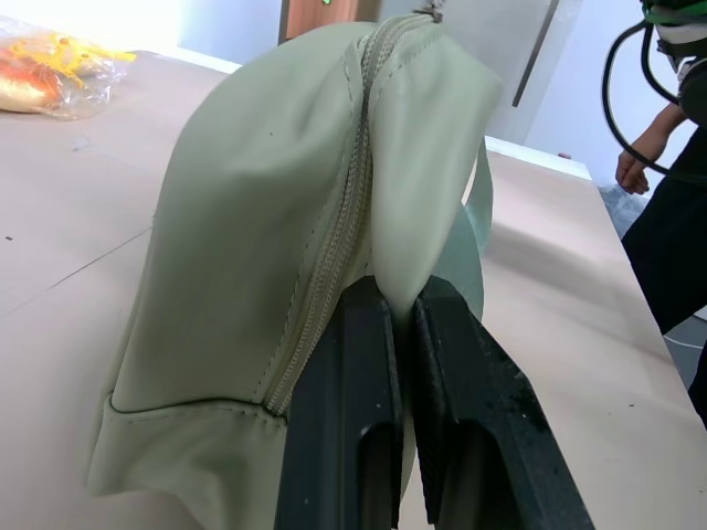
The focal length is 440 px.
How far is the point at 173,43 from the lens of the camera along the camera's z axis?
841mm

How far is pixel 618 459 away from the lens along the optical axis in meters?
0.232

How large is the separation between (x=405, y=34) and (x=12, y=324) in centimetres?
23.5

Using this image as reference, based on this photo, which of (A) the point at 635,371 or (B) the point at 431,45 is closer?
(B) the point at 431,45

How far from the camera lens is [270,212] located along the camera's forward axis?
9.5 centimetres

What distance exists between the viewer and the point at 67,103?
1.432 ft

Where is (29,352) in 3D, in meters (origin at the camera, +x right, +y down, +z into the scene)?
(-0.157, 0.042, 0.208)

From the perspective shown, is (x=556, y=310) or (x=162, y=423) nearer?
(x=162, y=423)

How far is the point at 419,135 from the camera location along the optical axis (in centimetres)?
9.3

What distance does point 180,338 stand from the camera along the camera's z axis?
4.08 inches

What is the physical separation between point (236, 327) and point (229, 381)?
1.5 cm

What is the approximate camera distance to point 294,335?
0.105m

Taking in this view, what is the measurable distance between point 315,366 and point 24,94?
0.504 m

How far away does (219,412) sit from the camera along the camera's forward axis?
11.1 cm

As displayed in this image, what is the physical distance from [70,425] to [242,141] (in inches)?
6.36

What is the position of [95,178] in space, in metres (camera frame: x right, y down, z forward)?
(-0.214, -0.072, 0.357)

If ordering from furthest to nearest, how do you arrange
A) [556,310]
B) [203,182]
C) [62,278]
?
[556,310] > [62,278] > [203,182]

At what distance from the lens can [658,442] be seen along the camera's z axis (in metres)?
0.248

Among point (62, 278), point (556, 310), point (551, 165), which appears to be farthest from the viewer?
point (551, 165)

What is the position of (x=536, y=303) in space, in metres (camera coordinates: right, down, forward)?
(0.141, 0.029, 0.342)

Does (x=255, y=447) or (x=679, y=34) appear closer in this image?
(x=255, y=447)

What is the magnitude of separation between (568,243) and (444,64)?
1.302ft
